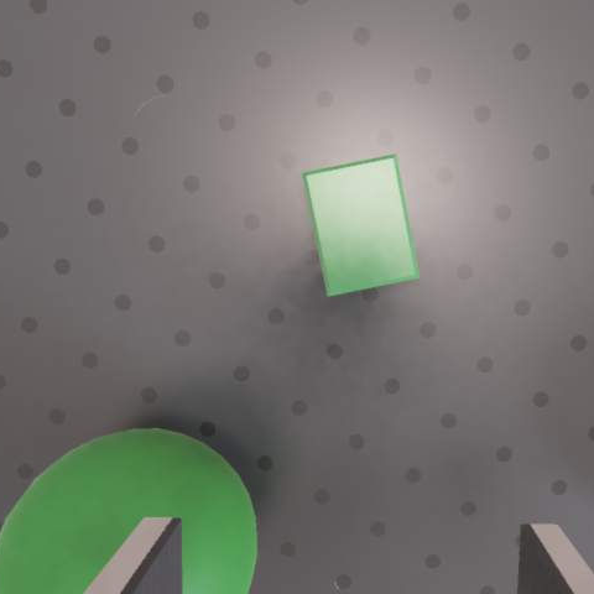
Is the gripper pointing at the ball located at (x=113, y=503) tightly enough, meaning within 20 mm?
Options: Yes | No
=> No
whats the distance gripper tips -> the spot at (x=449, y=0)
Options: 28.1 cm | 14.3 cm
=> 14.3 cm
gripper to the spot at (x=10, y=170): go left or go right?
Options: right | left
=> left
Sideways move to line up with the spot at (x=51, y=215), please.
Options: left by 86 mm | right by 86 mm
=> left by 86 mm
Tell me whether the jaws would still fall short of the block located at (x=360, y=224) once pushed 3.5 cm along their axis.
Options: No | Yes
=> Yes
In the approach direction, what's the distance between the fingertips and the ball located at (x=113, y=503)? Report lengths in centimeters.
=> 1.2 cm
